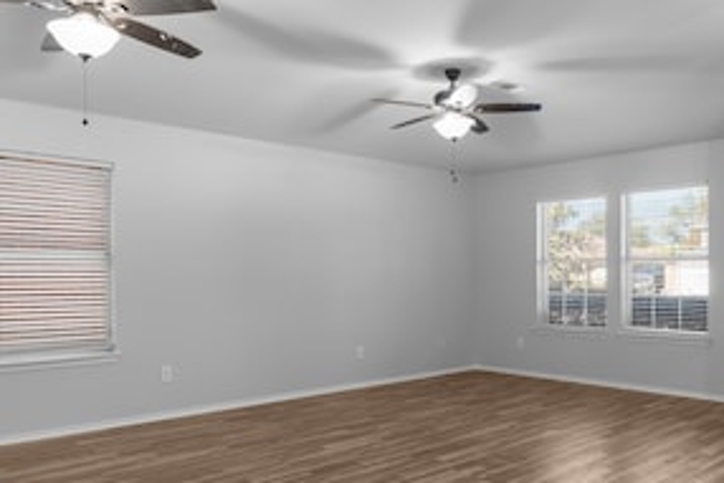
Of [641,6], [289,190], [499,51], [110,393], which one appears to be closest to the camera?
[641,6]

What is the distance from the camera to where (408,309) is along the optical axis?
25.9 feet

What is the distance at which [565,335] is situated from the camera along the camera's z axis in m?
7.44

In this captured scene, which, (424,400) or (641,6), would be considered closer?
(641,6)

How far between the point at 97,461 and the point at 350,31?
129 inches

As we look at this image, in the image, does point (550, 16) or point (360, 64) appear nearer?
point (550, 16)

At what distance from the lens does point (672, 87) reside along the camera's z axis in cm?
474

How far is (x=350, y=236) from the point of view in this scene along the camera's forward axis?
7439mm

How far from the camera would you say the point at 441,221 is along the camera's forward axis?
831cm

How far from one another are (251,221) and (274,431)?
7.38ft

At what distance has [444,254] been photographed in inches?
329

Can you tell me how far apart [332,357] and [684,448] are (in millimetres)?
3923

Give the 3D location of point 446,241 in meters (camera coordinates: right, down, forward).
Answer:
(1.17, 0.03, 8.37)

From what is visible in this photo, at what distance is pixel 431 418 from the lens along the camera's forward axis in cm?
552

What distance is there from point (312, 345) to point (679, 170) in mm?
4311

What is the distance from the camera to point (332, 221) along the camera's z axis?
729cm

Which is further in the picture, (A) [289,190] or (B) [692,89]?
(A) [289,190]

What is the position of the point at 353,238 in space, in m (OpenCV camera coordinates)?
(-0.03, 0.00, 7.46)

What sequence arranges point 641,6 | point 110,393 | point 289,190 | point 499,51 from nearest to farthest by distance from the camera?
point 641,6
point 499,51
point 110,393
point 289,190

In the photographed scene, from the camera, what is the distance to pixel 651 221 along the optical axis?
6.84 meters

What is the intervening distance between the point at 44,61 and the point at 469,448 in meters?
3.83

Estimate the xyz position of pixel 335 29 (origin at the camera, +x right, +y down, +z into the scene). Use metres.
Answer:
(-0.11, -1.21, 3.92)

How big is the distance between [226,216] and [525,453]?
3.69m
